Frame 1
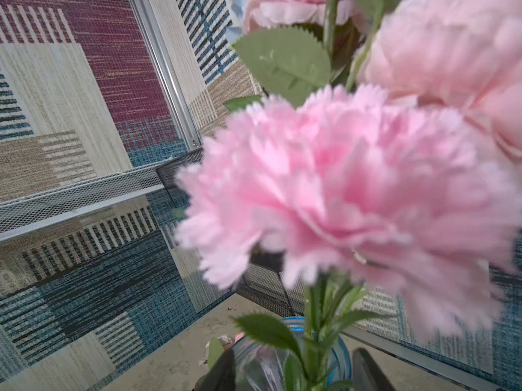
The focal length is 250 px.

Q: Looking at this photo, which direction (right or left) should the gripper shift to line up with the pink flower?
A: right
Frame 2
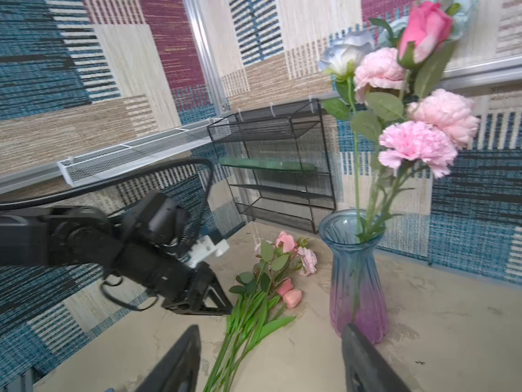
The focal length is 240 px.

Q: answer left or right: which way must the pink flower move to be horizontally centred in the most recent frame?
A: left
